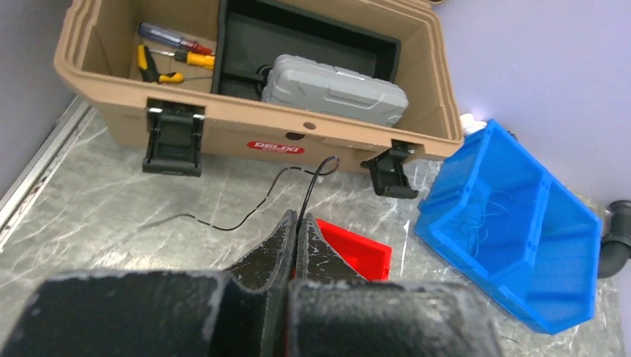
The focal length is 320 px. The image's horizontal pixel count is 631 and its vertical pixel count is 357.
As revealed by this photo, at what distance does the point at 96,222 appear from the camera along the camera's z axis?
0.385m

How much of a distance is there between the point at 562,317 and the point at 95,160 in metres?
0.759

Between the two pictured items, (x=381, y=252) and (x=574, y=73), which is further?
(x=574, y=73)

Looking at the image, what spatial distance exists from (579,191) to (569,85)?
1.262 ft

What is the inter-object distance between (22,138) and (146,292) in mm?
463

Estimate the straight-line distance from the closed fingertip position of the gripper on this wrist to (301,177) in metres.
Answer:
0.364

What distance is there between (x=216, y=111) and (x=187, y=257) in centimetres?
21.2

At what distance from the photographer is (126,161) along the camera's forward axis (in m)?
0.419

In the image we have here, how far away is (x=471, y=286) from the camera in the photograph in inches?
22.86

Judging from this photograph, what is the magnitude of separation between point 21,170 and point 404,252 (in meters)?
0.545

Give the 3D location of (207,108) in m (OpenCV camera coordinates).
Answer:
(-0.100, -0.067, 0.298)

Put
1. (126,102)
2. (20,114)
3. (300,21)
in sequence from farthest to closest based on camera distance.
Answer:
1. (300,21)
2. (20,114)
3. (126,102)

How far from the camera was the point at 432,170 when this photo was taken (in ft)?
2.070

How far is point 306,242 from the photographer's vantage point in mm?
103

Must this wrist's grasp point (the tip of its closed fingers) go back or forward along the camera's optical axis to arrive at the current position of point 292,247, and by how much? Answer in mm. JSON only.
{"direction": "back", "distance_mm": 50}

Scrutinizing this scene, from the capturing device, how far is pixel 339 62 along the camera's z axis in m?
0.518

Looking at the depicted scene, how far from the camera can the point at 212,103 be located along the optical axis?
0.301 m

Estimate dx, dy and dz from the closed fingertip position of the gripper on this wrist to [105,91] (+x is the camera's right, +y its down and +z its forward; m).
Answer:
(-0.170, -0.093, 0.119)

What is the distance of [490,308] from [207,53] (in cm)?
65.6

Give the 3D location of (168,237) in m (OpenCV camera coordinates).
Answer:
(-0.188, 0.073, 0.411)

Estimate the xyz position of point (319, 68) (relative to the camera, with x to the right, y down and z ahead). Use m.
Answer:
(0.006, -0.140, 0.400)

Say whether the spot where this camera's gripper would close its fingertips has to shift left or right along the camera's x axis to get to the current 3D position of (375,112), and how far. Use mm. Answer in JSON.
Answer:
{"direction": "right", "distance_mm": 91}

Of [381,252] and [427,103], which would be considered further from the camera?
[427,103]

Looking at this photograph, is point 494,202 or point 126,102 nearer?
point 126,102

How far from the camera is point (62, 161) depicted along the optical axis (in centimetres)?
39.2

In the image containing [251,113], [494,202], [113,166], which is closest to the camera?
[251,113]

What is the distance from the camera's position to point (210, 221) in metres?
0.438
